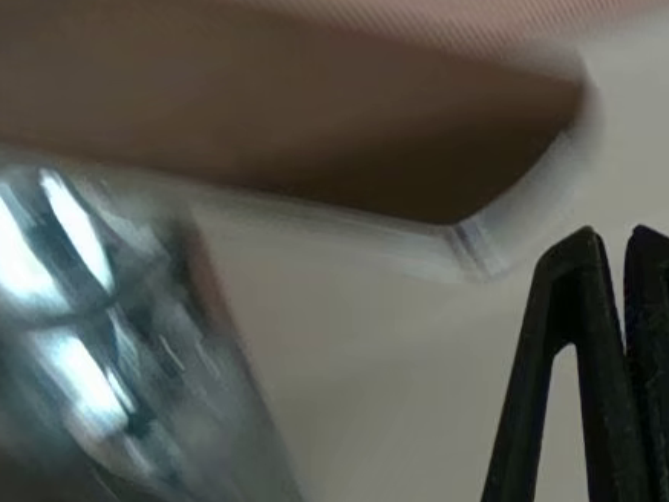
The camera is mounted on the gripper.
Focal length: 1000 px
(1) From this vantage point, how far off is the point at (636, 176)? Round it. Answer in a sentence.
Solution: I'd estimate 31cm.
(2) Please tell me whether the point at (602, 6) or the point at (420, 189) is farther from the camera. Tell me briefly.
Solution: Looks like the point at (602, 6).
(3) Work out how far the point at (602, 6) is from the point at (420, 189). Round it. Tell me briefly.
Solution: Estimated: 20cm.
